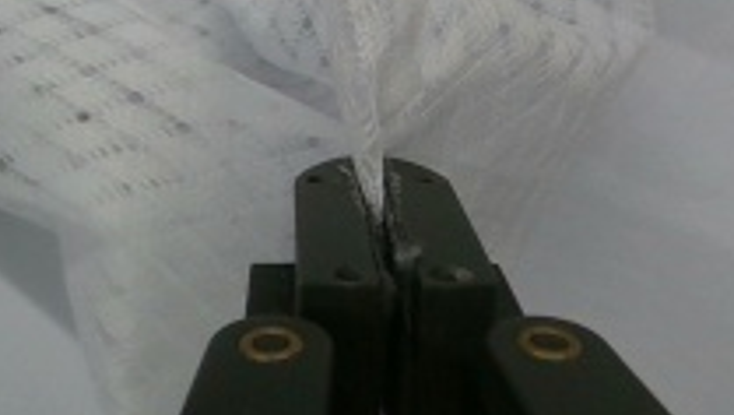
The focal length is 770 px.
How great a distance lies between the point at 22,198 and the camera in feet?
0.44

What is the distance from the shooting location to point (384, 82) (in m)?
0.13

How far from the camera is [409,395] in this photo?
0.08 meters

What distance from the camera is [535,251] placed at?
0.14 meters

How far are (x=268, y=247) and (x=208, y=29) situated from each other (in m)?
0.06

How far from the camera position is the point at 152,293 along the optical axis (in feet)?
0.43

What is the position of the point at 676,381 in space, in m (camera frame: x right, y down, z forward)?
(0.053, 0.030, 0.134)

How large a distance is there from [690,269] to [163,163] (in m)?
0.10

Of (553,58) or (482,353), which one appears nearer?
(482,353)

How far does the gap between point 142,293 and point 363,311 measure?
2.57 inches

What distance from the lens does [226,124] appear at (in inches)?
5.45

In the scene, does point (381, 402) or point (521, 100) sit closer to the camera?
point (381, 402)

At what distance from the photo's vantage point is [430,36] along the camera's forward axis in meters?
0.14

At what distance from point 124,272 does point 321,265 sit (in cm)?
6.1

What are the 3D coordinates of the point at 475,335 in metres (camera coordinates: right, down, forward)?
(0.011, 0.013, 0.078)

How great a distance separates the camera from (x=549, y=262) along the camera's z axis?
14.6 centimetres

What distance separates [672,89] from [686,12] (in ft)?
0.06

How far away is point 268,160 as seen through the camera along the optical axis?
14.1cm

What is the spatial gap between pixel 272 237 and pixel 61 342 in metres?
0.05

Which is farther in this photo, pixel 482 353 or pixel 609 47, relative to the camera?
pixel 609 47

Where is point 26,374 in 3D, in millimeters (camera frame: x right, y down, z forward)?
(-69, 34, 151)
